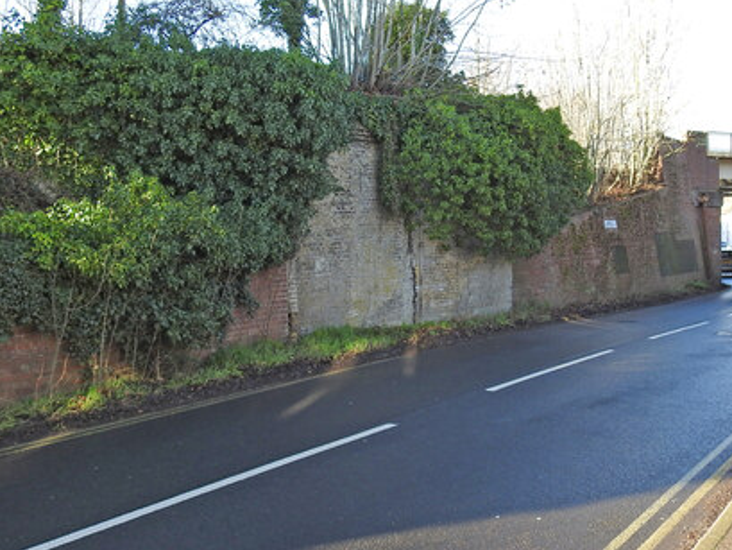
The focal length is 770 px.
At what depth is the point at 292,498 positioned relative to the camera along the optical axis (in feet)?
19.8

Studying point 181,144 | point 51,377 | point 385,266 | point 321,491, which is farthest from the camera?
point 385,266

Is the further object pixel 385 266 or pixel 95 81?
pixel 385 266

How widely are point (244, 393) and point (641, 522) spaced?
618 centimetres

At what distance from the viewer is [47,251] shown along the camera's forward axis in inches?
371

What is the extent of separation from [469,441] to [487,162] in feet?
33.9

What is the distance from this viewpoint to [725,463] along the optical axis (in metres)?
6.95

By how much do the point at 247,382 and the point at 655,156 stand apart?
85.7 ft

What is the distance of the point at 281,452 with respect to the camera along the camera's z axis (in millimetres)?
7401

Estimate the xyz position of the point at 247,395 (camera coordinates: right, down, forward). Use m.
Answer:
(-1.59, 1.61, 10.41)

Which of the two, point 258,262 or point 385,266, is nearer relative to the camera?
point 258,262

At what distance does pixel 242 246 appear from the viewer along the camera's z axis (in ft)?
38.3

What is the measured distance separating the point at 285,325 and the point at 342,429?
19.2 feet

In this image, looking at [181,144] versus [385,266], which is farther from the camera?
[385,266]

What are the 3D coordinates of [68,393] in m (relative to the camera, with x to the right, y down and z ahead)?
(-3.71, 1.47, 9.67)

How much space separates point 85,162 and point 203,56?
2561 millimetres

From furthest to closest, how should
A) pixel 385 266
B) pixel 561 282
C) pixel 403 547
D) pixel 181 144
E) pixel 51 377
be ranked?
pixel 561 282, pixel 385 266, pixel 181 144, pixel 51 377, pixel 403 547

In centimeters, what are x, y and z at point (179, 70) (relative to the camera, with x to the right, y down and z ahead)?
(-299, -328, 1233)

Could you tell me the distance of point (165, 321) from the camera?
10377 millimetres

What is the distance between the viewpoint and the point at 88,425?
8.72 m

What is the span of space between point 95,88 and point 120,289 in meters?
3.81

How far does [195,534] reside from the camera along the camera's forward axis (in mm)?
5338

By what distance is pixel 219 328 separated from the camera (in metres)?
11.6
